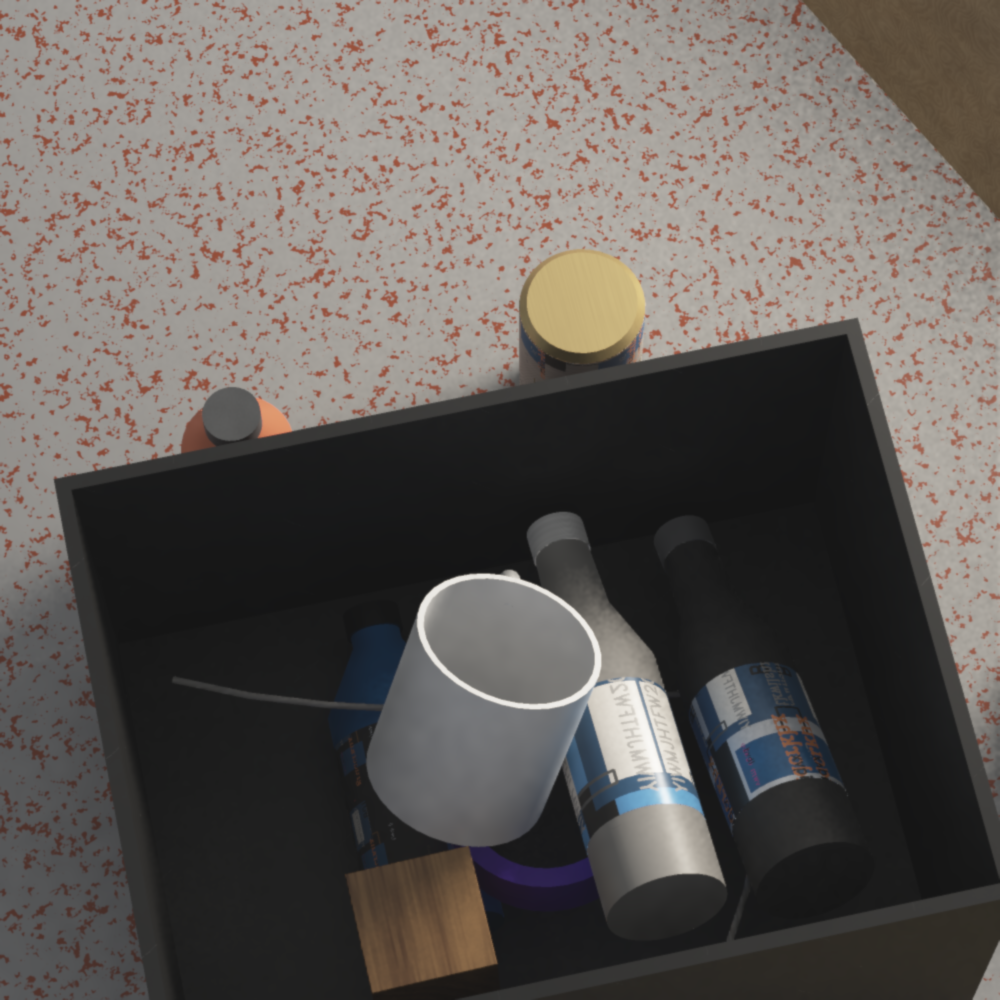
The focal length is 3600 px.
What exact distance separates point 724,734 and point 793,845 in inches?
3.13

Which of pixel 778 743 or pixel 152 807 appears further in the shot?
pixel 152 807

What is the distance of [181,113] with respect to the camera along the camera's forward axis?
206.0cm

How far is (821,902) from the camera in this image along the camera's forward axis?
1761 millimetres

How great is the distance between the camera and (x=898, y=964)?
172.7cm

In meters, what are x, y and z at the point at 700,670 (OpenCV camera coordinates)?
(0.101, 0.086, 1.808)

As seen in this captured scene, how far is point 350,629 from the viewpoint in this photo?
1892mm

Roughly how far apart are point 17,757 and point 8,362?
9.10 inches

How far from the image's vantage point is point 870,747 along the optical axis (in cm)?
190.9

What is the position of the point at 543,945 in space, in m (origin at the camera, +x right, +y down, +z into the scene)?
(0.023, 0.231, 1.869)

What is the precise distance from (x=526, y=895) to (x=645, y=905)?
82 mm

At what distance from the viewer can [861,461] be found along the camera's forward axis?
1793 mm

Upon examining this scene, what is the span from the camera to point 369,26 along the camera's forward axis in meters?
2.080

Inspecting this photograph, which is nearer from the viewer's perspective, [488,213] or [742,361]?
[742,361]

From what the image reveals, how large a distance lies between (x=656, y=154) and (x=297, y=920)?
49.0 cm

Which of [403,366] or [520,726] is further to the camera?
[403,366]

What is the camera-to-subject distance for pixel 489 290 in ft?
6.614
